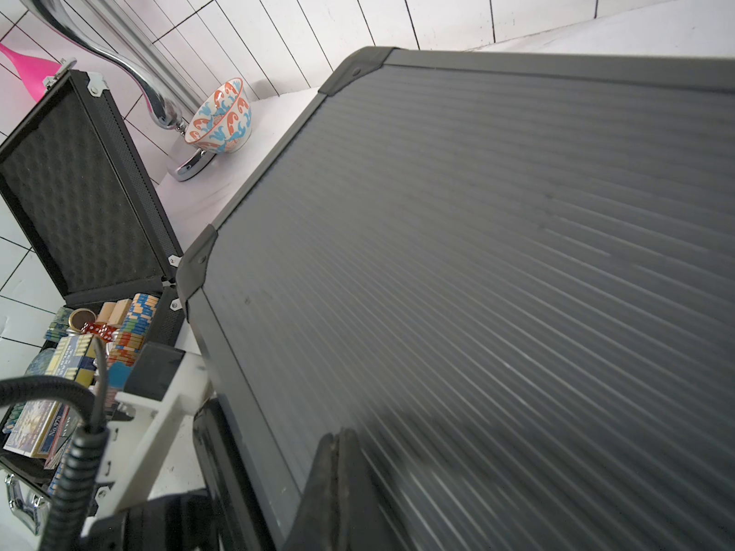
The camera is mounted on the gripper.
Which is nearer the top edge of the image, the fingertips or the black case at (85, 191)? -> The black case at (85, 191) is closer to the top edge than the fingertips.
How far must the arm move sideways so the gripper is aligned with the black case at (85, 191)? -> 316 mm to the left, more or less.
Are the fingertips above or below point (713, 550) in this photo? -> The fingertips appear above point (713, 550) in the photo.
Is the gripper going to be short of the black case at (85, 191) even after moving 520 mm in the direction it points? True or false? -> false
